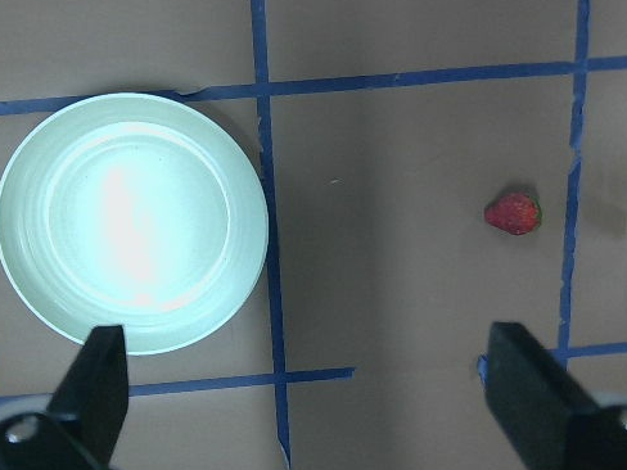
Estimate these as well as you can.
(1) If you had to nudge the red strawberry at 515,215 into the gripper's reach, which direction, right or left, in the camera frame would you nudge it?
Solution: left
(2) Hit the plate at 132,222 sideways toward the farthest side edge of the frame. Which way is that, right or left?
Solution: right
